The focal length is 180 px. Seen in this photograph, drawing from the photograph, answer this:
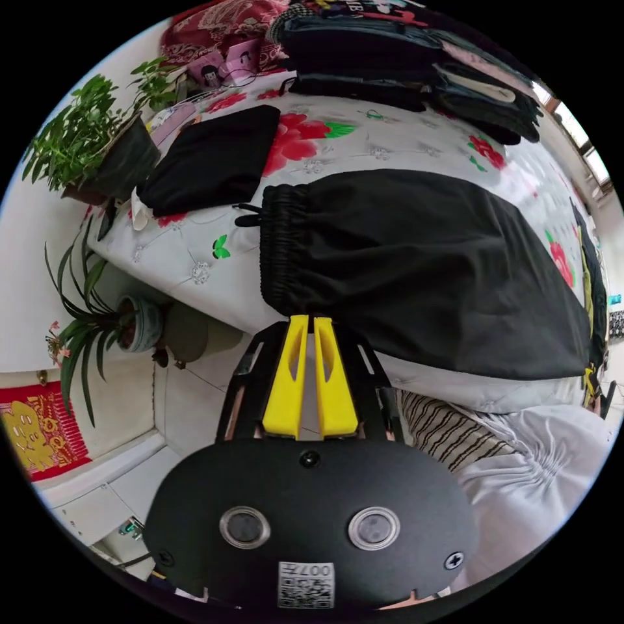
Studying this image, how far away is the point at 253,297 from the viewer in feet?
0.711

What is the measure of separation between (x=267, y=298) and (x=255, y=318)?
48 millimetres

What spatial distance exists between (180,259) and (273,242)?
0.582 feet

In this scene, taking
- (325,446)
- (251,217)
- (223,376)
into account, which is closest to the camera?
(325,446)

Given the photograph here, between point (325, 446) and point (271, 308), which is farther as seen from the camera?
point (271, 308)

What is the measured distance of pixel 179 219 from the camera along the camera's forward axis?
23.6 centimetres

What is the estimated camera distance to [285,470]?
0.138 feet

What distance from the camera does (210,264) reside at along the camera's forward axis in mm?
223

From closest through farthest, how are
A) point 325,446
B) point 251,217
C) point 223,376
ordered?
point 325,446, point 251,217, point 223,376

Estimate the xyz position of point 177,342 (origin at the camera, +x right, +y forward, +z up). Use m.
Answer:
(-0.640, 0.709, -0.117)

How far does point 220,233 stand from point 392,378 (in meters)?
0.309

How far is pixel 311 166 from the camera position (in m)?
0.223

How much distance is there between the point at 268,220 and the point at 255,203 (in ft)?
0.305

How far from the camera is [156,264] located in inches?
9.24

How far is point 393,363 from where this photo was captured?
204 mm

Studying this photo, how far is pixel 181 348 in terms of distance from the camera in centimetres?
70.5

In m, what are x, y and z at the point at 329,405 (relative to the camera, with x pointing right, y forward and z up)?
(0.006, 0.068, -0.035)

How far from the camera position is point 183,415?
3.749 feet

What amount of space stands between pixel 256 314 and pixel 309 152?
10.80 inches

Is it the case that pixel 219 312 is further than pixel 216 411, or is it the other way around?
pixel 216 411

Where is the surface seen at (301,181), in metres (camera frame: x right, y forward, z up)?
(-0.019, 0.223, 0.199)

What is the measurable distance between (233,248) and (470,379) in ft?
1.207

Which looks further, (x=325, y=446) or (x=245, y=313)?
(x=245, y=313)
